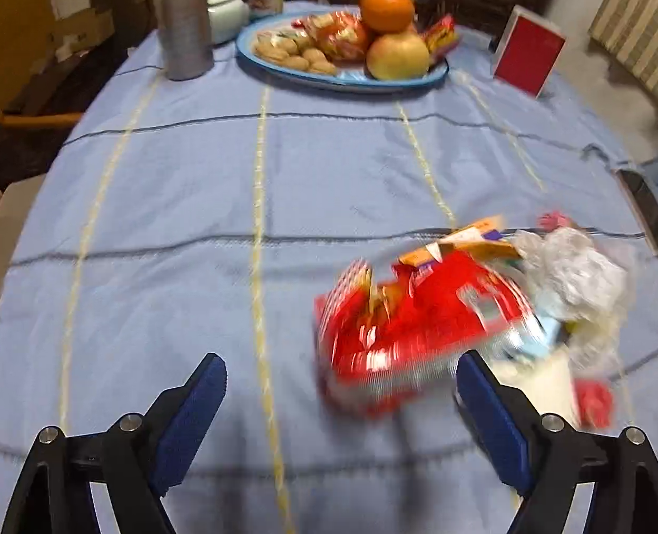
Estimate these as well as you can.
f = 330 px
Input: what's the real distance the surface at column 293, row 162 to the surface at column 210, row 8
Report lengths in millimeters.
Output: Roughly 332 mm
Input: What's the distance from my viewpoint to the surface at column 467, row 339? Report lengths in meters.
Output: Roughly 0.132 m
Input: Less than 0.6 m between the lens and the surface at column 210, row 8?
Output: Yes
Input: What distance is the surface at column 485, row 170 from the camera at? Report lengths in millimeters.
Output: Roughly 304 mm
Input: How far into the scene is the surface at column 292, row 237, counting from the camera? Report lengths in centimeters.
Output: Roughly 23.8 cm
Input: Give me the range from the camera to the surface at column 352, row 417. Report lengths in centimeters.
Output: Roughly 17.8 cm
